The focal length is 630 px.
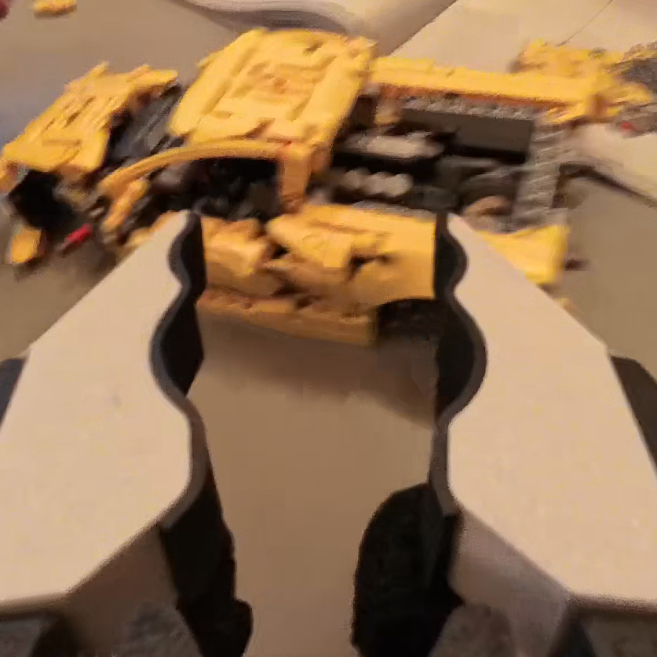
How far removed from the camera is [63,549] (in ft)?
0.22

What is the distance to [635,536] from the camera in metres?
0.07

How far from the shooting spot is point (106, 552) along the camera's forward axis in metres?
0.07

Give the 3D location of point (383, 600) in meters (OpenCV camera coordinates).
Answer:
(0.015, 0.077, 0.188)

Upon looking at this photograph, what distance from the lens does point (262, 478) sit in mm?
213

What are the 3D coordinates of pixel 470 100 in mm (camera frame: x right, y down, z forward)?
(56, -91, 244)

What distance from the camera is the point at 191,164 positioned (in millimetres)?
234

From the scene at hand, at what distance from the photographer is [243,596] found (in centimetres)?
19.4

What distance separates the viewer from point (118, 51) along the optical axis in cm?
38.0

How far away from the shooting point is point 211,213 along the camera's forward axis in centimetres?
23.3

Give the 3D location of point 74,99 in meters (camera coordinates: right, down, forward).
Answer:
(-0.119, -0.108, 0.287)

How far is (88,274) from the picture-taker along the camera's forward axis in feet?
0.90
